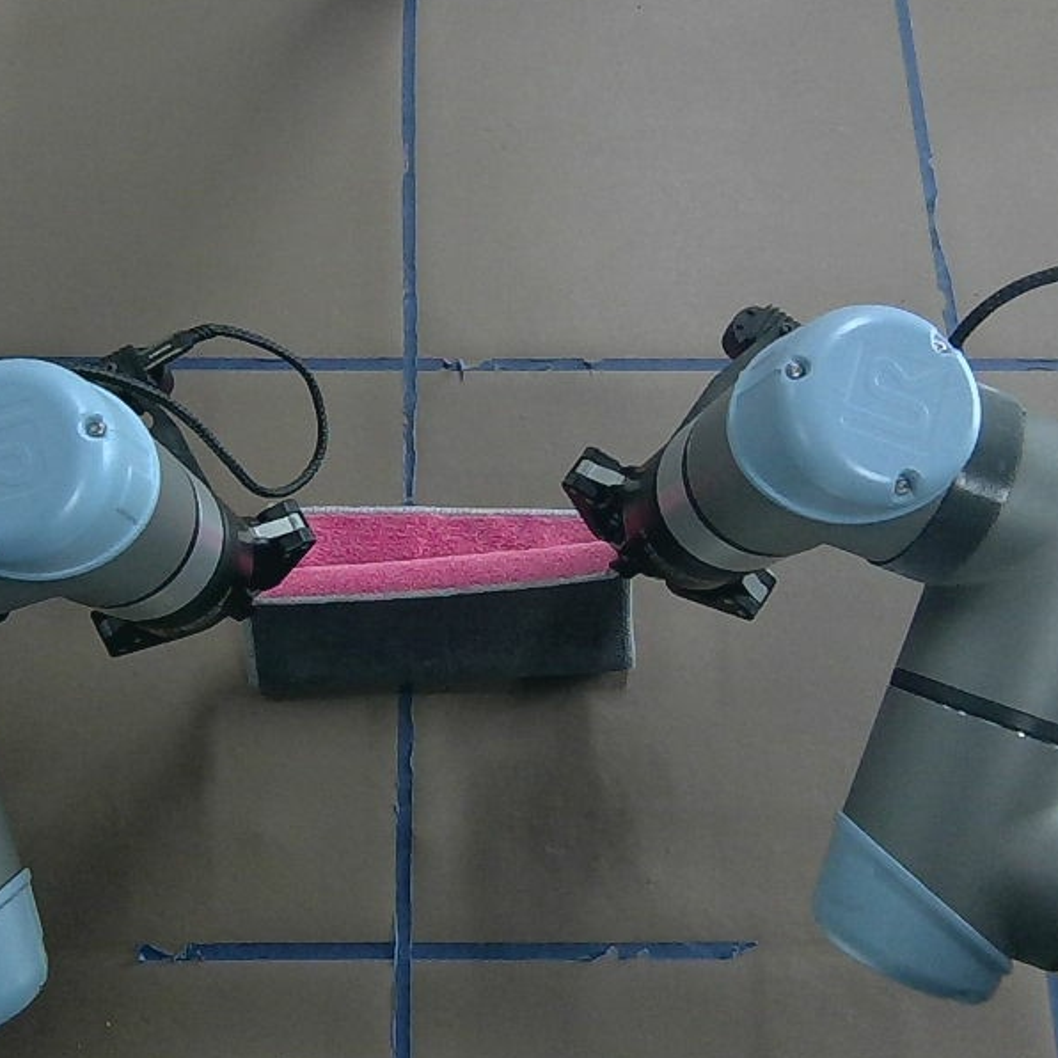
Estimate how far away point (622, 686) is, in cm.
81.8
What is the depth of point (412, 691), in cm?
81.2
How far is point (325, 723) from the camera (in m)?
0.803
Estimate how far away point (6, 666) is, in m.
0.817
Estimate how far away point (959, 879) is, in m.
0.451
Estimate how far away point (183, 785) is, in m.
0.791
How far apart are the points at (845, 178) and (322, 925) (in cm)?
67.0
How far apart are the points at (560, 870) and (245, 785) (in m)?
0.205
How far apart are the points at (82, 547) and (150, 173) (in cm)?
59.0
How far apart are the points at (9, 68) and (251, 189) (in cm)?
22.6
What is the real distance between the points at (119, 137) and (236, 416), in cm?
26.5
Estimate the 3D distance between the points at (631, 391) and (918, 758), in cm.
46.7
